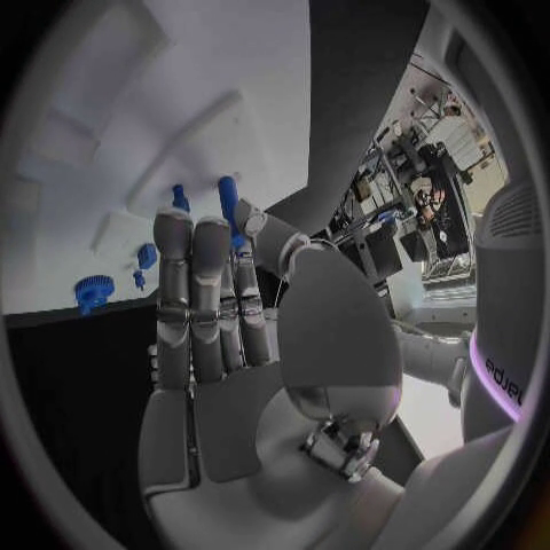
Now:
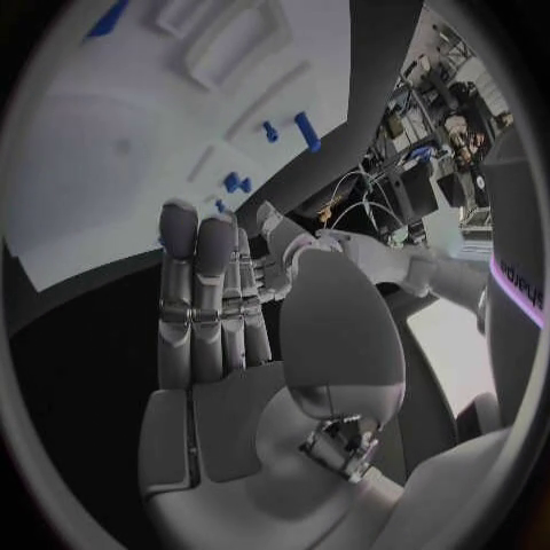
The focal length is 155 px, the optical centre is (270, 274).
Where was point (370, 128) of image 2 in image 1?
[338, 192]
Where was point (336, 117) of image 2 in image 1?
[290, 183]
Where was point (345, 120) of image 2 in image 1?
[305, 186]
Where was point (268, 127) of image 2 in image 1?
[179, 192]
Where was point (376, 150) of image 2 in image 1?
[343, 212]
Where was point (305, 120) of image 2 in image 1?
[235, 185]
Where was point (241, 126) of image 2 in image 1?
[138, 191]
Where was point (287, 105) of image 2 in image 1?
[204, 162]
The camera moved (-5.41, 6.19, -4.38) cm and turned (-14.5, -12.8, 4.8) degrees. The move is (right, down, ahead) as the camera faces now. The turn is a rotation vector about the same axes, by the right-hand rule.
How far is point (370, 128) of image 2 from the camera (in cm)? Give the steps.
Same point in image 1: (338, 192)
Lens distortion: too large to triangulate
Estimated depth: about 27.0 cm
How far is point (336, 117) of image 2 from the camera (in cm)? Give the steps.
Same point in image 1: (290, 183)
Lens distortion: too large to triangulate
Estimated depth: about 19.5 cm
